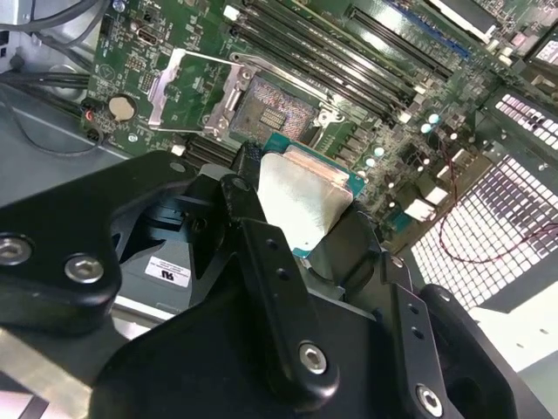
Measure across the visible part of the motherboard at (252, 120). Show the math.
True size ≈ 31.8 cm
Edges: (98, 120), (477, 120)
Size in the image = 477 - 98 = 379 px
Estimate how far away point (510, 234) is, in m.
0.23
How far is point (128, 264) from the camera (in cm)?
22.7
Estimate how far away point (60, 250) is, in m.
0.06
